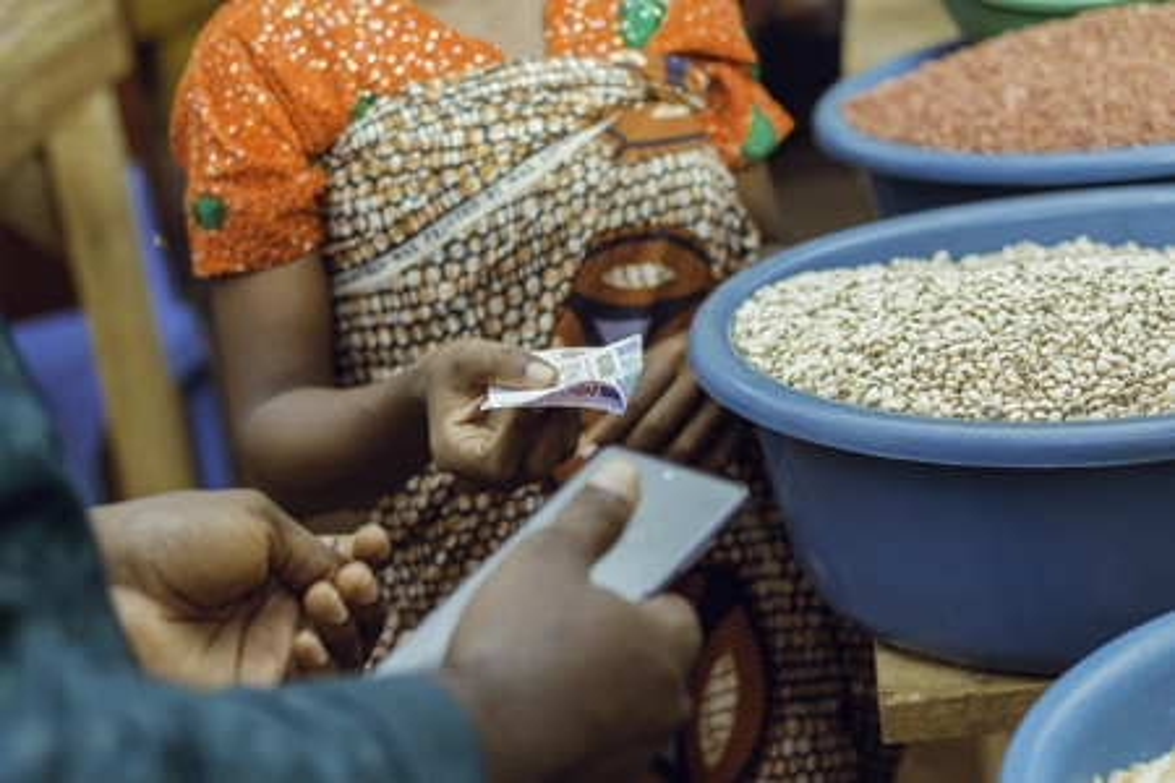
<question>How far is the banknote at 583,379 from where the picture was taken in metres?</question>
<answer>1.57 m</answer>
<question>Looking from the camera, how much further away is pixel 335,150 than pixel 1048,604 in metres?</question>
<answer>0.32 m</answer>
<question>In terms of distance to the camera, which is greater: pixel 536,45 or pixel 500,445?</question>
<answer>pixel 536,45</answer>
